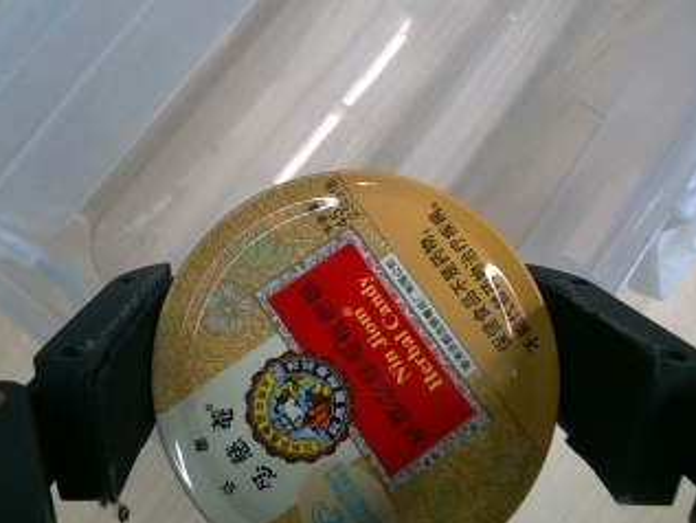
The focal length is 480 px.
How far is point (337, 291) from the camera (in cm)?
7.8
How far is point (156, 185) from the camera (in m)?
0.237
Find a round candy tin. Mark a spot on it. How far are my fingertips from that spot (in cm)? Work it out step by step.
Where the fingertips would meet: pixel (343, 295), depth ≈ 11.4 cm
Round candy tin: pixel (356, 379), depth ≈ 7.7 cm
Forward = object depth - fingertip depth = 7.7 - 11.4 = -3.7 cm
Right of the fingertips ≈ -0.1 cm
Down from the fingertips ≈ 1.1 cm
Straight-line distance = √(forward² + right² + down²) = √((-3.7)² + (-0.1)² + 1.1²) = 3.9 cm
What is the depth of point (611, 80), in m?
0.241
